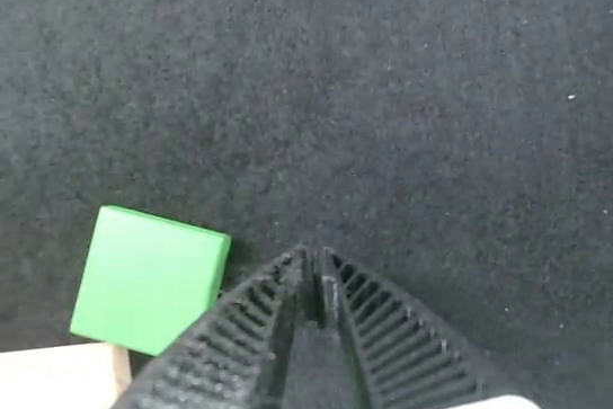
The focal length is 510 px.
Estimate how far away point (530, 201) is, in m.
0.139
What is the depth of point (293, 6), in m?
0.144
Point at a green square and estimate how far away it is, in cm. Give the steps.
Position in the image: (153, 269)
Opposite edges: (132, 350), (166, 220)
Apparent size = sqrt((166 - 132)^2 + (350 - 220)^2) = 134 px
Physical size ≈ 3.6 cm
Depth = focal length * physical size / apparent size = 510 * 3.6 / 134 = 13.7 cm
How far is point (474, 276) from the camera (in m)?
0.139
